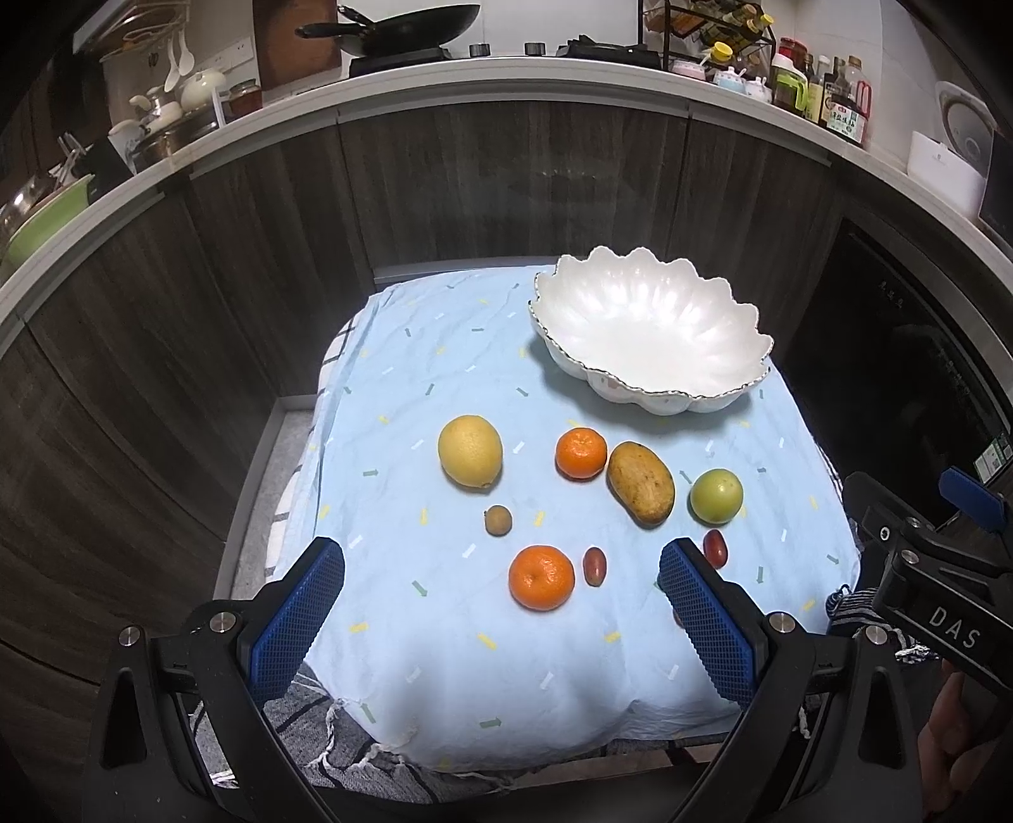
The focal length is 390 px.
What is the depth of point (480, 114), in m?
0.465
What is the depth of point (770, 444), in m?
0.343
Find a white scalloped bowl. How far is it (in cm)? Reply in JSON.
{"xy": [663, 338], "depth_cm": 45.1}
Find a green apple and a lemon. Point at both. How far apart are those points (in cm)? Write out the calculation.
Green apple: pixel (715, 498), depth ~ 28.1 cm
Lemon: pixel (469, 447), depth ~ 30.8 cm
Offset in the image plane ~ 20.5 cm
Depth offset = 30.8 - 28.1 = 2.7 cm
Distance = sqrt(offset in the image plane**2 + depth offset**2) = sqrt(20.5**2 + 2.7**2) = 20.7 cm
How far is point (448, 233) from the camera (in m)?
0.642
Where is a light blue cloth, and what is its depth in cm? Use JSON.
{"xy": [459, 678], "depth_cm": 23.4}
